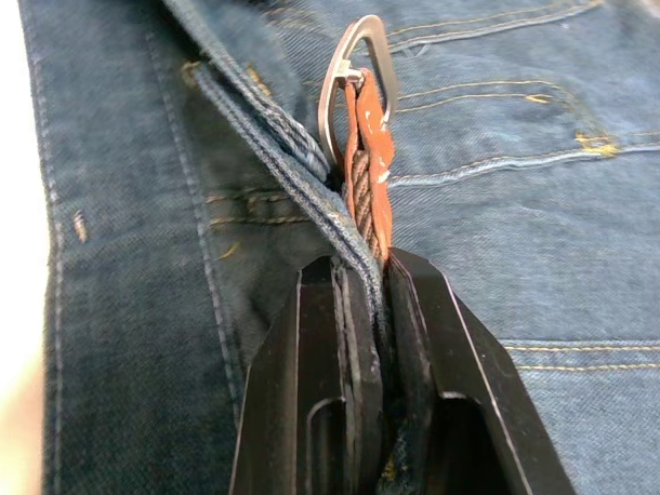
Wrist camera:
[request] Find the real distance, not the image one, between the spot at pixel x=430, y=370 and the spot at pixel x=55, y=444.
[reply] 84 mm
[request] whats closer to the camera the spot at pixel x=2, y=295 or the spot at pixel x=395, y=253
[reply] The spot at pixel x=395, y=253
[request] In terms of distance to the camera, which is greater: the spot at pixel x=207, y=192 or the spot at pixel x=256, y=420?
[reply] The spot at pixel x=207, y=192
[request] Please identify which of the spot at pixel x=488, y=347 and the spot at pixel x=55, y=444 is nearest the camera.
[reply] The spot at pixel x=488, y=347
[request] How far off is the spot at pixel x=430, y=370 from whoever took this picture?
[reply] 63 mm
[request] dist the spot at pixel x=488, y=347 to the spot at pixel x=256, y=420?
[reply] 37 mm
